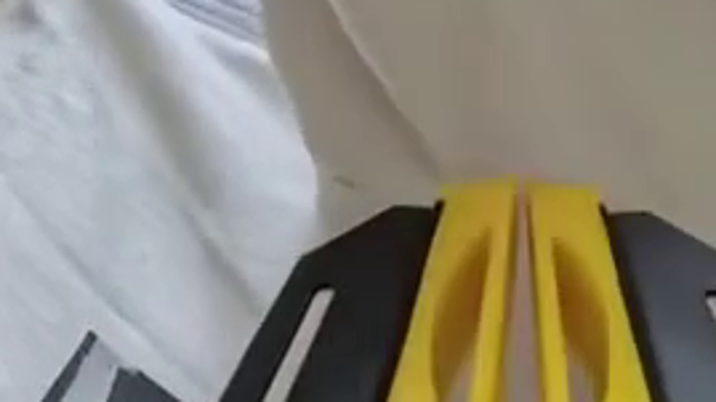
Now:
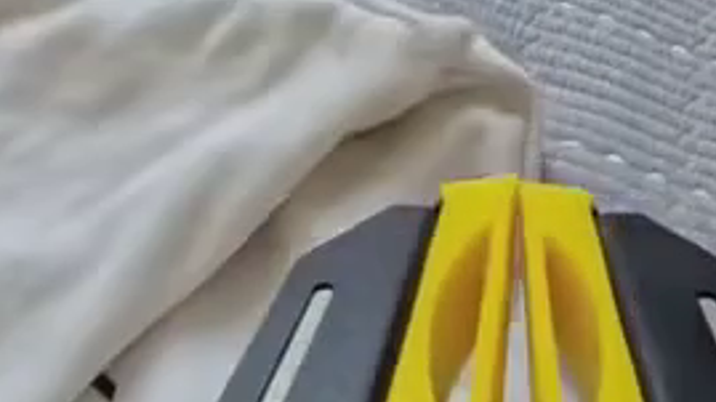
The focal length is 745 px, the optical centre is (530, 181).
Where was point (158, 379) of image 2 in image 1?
out of view
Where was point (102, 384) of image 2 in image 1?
out of view
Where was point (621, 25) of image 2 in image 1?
out of view
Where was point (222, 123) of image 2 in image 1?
out of view
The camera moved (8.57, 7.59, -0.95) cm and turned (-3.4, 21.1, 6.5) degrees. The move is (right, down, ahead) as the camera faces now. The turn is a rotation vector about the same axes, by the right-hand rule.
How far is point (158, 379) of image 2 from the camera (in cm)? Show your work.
Match in image 1: out of view, so can't triangulate
Depth ≈ 19.3 cm
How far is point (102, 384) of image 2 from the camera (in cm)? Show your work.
Match in image 1: out of view, so can't triangulate
Depth ≈ 18.8 cm
